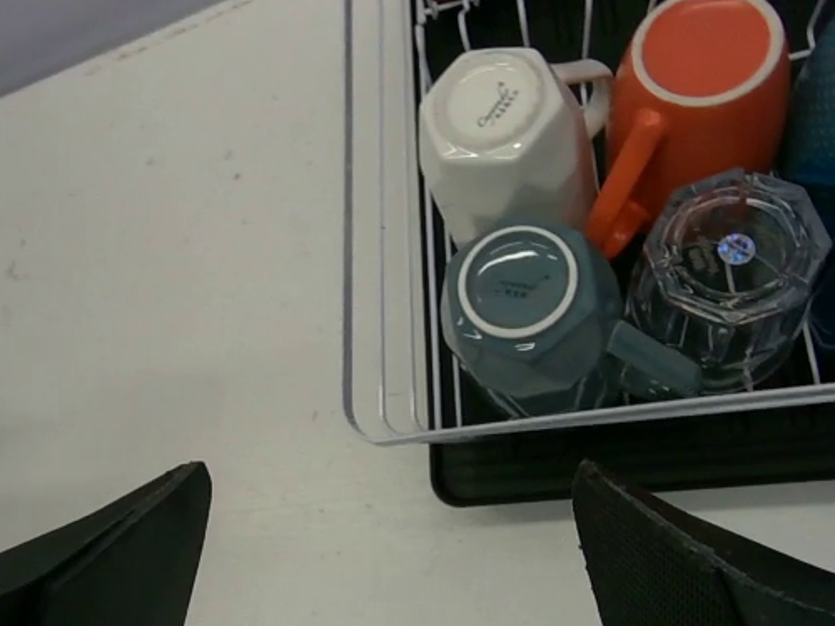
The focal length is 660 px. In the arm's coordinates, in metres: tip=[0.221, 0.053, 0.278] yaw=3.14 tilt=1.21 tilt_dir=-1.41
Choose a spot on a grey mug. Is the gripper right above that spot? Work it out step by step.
Grey mug: at (533, 304)
Where the gripper would land: (574, 527)
Offset right in the image ≈ 0.017 m, after correcting for the viewing angle (in raw pixels, the point is left of the landing spot)
Offset up in the image ≈ 0.073 m
Image right, in the arm's axes = (cos(yaw), sin(yaw)) = (cos(3.14), sin(3.14)) = (-1.000, 0.002)
Image up, in the arm's axes = (-sin(yaw), cos(yaw)) = (-0.002, -1.000)
Move = offset right * image right + offset up * image up = 0.017 * (-1.000, 0.002) + 0.073 * (-0.002, -1.000) = (-0.017, -0.073) m
Target = tip + move = (0.221, 0.053) + (-0.017, -0.073) = (0.204, -0.020) m
Distance to move = sqrt((-0.017)^2 + (-0.073)^2) = 0.075 m
Lined up (within 0.02 m)? 0.075 >= 0.02, so no
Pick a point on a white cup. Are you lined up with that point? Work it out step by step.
White cup: at (506, 154)
Where the gripper would land: (574, 527)
Offset right in the image ≈ 0.011 m, after correcting for the viewing angle (in raw pixels, the point is left of the landing spot)
Offset up in the image ≈ 0.140 m
Image right, in the arm's axes = (cos(yaw), sin(yaw)) = (cos(3.14), sin(3.14)) = (-1.000, 0.002)
Image up, in the arm's axes = (-sin(yaw), cos(yaw)) = (-0.002, -1.000)
Move = offset right * image right + offset up * image up = 0.011 * (-1.000, 0.002) + 0.140 * (-0.002, -1.000) = (-0.011, -0.140) m
Target = tip + move = (0.221, 0.053) + (-0.011, -0.140) = (0.210, -0.087) m
Distance to move = sqrt((-0.011)^2 + (-0.140)^2) = 0.140 m
Lined up (within 0.02 m)? 0.140 >= 0.02, so no
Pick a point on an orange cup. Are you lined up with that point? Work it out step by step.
Orange cup: at (703, 77)
Where the gripper would land: (574, 527)
Offset right in the image ≈ 0.089 m
Offset up in the image ≈ 0.163 m
Image right, in the arm's axes = (cos(yaw), sin(yaw)) = (cos(3.14), sin(3.14)) = (-1.000, 0.002)
Image up, in the arm's axes = (-sin(yaw), cos(yaw)) = (-0.002, -1.000)
Move = offset right * image right + offset up * image up = 0.089 * (-1.000, 0.002) + 0.163 * (-0.002, -1.000) = (-0.089, -0.163) m
Target = tip + move = (0.221, 0.053) + (-0.089, -0.163) = (0.132, -0.110) m
Distance to move = sqrt((-0.089)^2 + (-0.163)^2) = 0.186 m
Lined up (within 0.02 m)? 0.186 >= 0.02, so no
